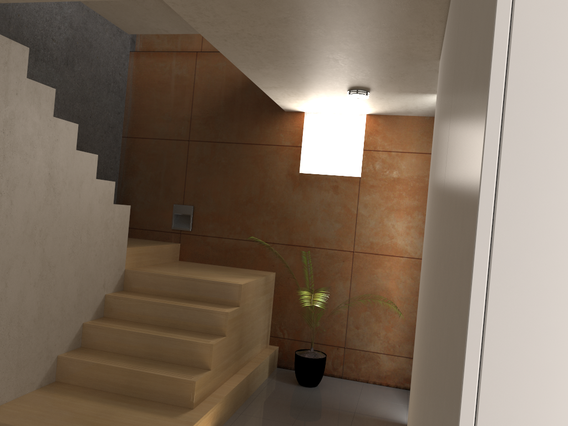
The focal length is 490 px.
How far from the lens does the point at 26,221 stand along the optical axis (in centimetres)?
305

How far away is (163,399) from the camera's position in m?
3.22

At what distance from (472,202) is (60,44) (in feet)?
14.7

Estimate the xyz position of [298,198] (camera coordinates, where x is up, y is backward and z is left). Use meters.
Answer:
(0.14, -4.82, -0.14)

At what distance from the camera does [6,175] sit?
9.40 feet

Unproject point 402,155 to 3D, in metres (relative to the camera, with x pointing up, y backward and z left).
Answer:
(0.54, -4.58, -1.11)

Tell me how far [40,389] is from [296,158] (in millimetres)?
2897

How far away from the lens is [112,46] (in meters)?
5.02

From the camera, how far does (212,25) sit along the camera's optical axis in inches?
108

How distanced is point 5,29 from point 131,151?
1785 mm

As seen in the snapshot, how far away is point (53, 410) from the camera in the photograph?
9.73ft

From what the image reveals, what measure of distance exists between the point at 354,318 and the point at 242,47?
2732mm

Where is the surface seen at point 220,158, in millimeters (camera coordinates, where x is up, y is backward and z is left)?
(559, -5036, 650)

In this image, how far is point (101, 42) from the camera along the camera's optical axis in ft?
15.9

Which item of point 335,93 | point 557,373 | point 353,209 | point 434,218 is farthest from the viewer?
point 353,209

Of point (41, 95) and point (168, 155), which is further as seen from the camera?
point (168, 155)

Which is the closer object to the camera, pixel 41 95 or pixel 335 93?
pixel 41 95

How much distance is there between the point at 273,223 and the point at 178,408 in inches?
84.5

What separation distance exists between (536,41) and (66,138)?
3243 millimetres

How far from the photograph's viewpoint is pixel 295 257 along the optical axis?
482 cm

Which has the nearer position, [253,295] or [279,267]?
[253,295]

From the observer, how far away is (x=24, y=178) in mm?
3002

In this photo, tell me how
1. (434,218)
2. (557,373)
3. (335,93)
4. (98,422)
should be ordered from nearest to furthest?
(557,373), (434,218), (98,422), (335,93)
